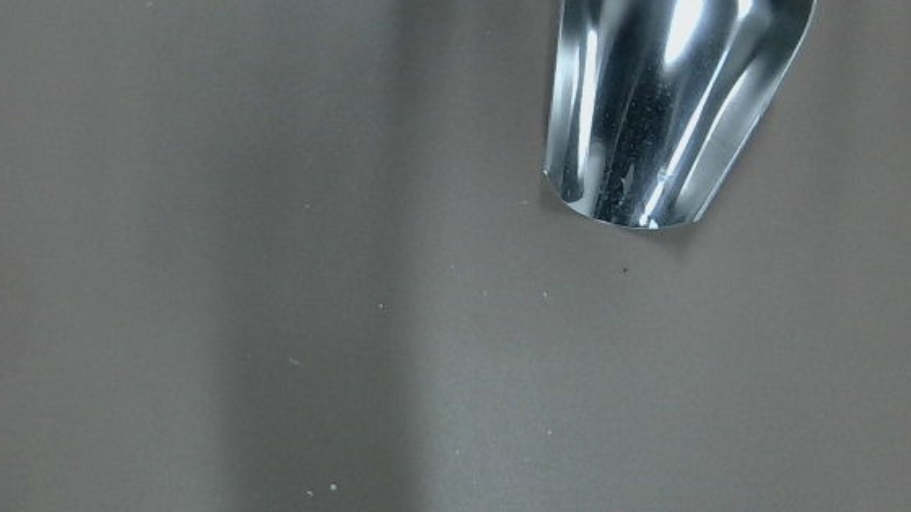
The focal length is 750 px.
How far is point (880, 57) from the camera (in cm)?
33.6
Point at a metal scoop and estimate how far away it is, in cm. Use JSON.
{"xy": [687, 13], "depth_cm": 31.3}
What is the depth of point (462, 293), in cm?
34.3
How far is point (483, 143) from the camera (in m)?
0.341
